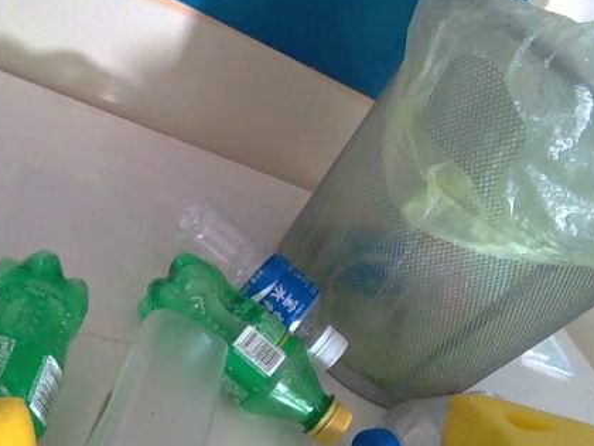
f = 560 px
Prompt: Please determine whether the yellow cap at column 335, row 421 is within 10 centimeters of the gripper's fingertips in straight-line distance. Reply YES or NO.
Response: NO.

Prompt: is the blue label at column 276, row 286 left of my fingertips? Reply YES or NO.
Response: NO.

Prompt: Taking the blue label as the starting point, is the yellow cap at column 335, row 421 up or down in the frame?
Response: Down.

